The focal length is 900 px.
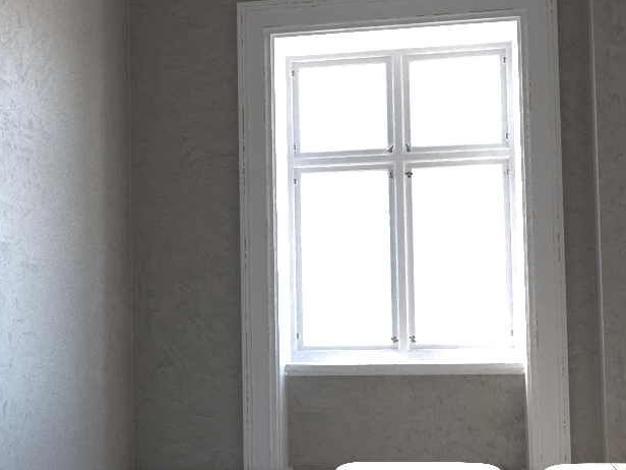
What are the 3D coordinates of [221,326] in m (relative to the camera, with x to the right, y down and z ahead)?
(-0.52, 0.52, 5.08)

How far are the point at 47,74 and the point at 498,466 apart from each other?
10.3 feet

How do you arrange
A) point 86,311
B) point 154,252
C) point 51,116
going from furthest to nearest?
point 154,252 → point 86,311 → point 51,116

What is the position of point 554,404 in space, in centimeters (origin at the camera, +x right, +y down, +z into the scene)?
(128, 90, 475)

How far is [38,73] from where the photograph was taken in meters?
4.09

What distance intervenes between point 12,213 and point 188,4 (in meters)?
2.03

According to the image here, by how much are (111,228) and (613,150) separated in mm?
2678

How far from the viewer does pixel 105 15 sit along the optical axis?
4.96m

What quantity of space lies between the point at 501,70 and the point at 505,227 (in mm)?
926

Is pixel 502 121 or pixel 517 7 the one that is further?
pixel 502 121

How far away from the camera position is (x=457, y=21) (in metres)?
5.05

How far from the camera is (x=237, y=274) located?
5.10 metres

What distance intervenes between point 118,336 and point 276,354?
89 centimetres

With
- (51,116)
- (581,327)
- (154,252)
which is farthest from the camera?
(154,252)

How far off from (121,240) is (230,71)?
3.77ft

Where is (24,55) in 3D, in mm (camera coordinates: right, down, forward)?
(-1262, -784, 3960)

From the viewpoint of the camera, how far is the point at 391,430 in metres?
5.10

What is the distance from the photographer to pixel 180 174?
5202 millimetres

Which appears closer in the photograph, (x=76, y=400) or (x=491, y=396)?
(x=76, y=400)

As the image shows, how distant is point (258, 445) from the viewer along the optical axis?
16.3ft

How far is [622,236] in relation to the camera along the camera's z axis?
182 inches

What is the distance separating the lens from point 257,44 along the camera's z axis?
17.0ft

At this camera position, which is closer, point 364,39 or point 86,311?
point 86,311
